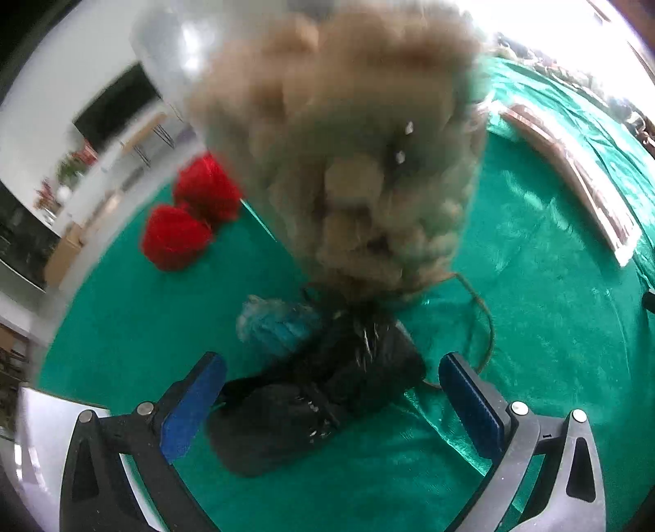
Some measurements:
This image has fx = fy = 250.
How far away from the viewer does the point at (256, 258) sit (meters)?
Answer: 0.189
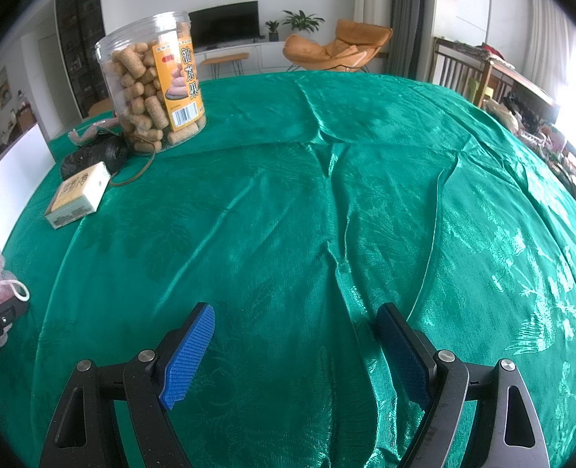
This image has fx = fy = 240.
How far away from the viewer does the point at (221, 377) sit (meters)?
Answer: 0.092
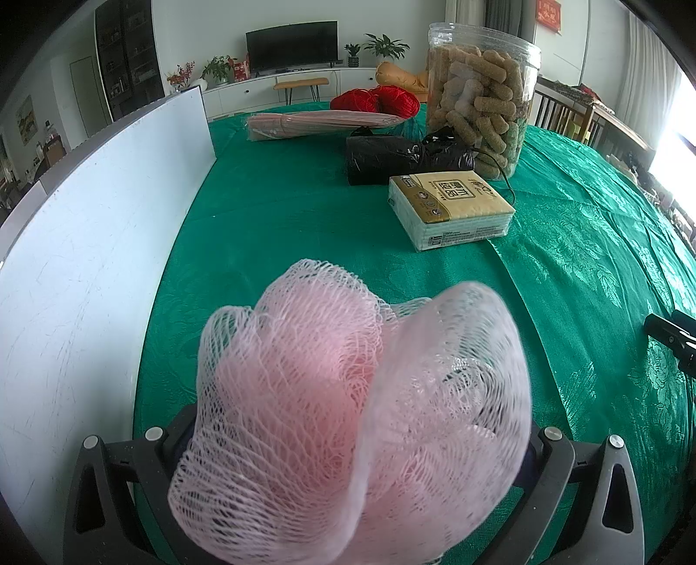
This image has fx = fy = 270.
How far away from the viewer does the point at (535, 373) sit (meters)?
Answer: 0.113
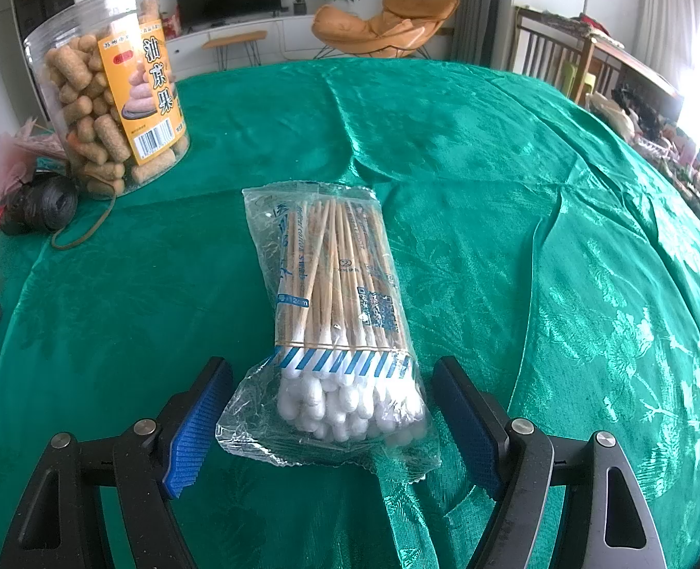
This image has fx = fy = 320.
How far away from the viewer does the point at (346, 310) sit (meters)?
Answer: 0.098
